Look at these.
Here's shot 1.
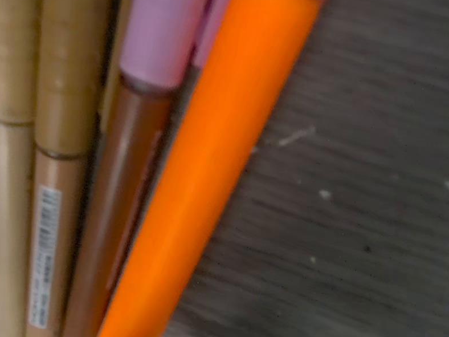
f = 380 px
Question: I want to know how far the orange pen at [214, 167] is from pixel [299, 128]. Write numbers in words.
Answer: twenty-two millimetres

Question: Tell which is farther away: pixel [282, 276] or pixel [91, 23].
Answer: pixel [282, 276]

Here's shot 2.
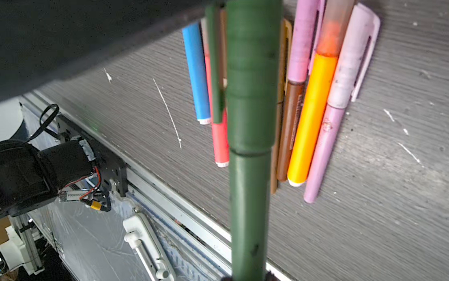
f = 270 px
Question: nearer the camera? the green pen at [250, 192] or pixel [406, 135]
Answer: the green pen at [250, 192]

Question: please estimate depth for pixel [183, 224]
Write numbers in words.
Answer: three hundred sixty-seven millimetres

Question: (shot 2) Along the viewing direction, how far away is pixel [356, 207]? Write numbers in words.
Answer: one hundred ninety-eight millimetres

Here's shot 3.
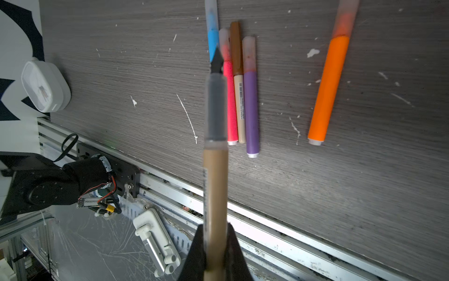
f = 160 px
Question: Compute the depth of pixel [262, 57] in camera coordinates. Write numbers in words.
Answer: one hundred eighty-seven millimetres

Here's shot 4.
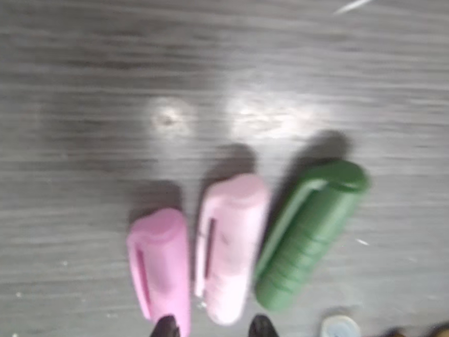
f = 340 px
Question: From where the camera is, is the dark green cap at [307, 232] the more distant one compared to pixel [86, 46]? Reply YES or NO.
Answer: YES

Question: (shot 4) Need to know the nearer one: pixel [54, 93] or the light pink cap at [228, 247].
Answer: pixel [54, 93]

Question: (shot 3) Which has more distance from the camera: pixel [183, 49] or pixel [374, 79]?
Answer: pixel [183, 49]

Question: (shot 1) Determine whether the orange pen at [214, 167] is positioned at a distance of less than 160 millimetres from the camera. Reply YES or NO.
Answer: YES

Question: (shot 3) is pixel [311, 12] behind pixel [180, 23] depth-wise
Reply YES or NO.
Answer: NO

